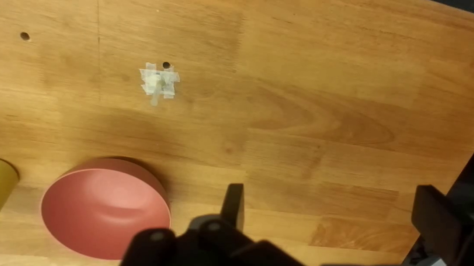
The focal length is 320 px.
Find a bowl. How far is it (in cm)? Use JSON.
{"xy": [105, 207], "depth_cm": 50.8}
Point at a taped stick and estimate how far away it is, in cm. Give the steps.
Position in the image: (158, 82)
Edges: (152, 63), (168, 98)
Apparent span = sqrt((168 - 152)^2 + (98 - 63)^2) = 38 px
Real span ≈ 4.8 cm
Distance from the camera = focal length * real span / apparent span = 320 * 4.8 / 38 = 40.4 cm
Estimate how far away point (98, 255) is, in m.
0.49
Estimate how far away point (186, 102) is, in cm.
43.9
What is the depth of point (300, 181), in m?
0.53
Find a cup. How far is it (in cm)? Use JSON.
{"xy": [0, 181], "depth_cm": 42.3}
